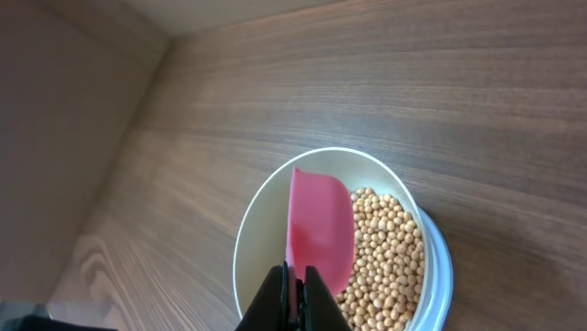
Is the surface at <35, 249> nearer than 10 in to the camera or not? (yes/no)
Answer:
no
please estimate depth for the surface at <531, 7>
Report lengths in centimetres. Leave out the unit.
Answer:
29.4
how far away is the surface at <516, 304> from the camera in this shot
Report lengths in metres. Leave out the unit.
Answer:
0.231
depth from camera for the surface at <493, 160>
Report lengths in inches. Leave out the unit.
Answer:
10.7
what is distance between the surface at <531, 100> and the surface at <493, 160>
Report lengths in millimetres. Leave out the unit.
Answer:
60
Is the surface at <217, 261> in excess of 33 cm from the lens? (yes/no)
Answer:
yes
